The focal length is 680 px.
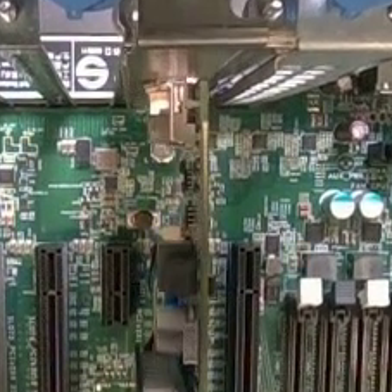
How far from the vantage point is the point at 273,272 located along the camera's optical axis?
224mm

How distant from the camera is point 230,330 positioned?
219 mm

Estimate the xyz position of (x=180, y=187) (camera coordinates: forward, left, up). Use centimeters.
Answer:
(21.9, 0.5, 0.3)

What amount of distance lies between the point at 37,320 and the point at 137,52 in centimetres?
12.6

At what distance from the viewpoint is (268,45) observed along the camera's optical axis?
0.110 meters

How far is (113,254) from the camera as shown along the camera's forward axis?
212mm

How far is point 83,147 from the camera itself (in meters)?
0.213

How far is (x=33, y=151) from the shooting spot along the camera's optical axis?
0.698 ft

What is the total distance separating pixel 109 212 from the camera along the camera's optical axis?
21.7 cm

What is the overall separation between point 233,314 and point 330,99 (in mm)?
75

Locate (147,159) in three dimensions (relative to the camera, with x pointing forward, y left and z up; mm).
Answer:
(218, 16, 11)

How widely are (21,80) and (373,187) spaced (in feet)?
0.391

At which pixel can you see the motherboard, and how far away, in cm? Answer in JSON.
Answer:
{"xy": [33, 182], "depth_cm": 21.3}

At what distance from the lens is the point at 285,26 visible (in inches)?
4.33

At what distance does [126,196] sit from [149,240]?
0.053 feet

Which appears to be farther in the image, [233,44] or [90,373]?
[90,373]

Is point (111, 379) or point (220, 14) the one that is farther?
point (111, 379)
